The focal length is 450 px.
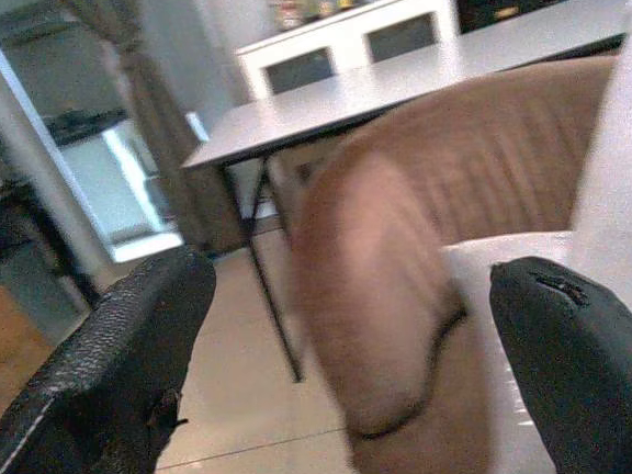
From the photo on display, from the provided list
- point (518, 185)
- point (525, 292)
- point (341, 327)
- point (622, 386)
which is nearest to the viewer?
point (622, 386)

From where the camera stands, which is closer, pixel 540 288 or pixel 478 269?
pixel 540 288

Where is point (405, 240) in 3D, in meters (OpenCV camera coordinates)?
(0.142, 0.006, 0.710)

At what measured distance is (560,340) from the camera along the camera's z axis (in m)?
0.076

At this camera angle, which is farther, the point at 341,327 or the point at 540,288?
the point at 341,327

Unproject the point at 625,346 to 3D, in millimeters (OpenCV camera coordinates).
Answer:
(45, 16, 64)

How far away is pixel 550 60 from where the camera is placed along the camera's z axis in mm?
880

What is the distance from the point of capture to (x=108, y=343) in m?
0.062

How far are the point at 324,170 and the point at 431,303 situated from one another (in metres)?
0.283

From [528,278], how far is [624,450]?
30 mm

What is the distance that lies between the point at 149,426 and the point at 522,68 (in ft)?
3.070

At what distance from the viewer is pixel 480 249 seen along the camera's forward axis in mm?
690

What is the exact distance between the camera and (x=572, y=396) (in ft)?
0.237

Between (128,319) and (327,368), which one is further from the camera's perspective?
(327,368)

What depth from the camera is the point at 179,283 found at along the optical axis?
0.245 feet

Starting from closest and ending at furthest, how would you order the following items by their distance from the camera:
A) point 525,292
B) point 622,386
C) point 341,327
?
point 622,386, point 525,292, point 341,327

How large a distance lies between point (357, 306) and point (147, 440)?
53.0 centimetres

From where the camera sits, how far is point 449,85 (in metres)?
0.852

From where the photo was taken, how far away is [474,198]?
76.0 cm

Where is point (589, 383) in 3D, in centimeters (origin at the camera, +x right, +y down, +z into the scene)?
(4.2, 2.2, 6.8)

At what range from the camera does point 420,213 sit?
741 mm

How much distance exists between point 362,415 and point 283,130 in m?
0.628
